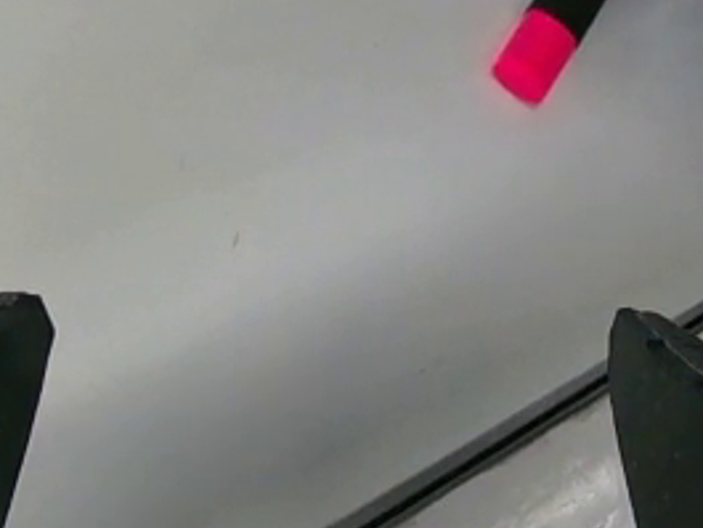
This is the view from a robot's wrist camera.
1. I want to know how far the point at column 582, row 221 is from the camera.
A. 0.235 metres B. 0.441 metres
B. 0.441 metres
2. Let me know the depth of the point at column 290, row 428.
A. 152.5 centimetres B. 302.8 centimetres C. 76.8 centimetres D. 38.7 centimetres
D. 38.7 centimetres
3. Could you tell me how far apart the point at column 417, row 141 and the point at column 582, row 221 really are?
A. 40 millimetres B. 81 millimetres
B. 81 millimetres
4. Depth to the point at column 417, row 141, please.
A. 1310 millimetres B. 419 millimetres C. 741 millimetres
B. 419 millimetres
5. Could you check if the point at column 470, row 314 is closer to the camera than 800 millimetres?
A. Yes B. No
A. Yes
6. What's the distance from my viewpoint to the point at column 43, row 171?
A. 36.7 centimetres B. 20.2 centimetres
A. 36.7 centimetres
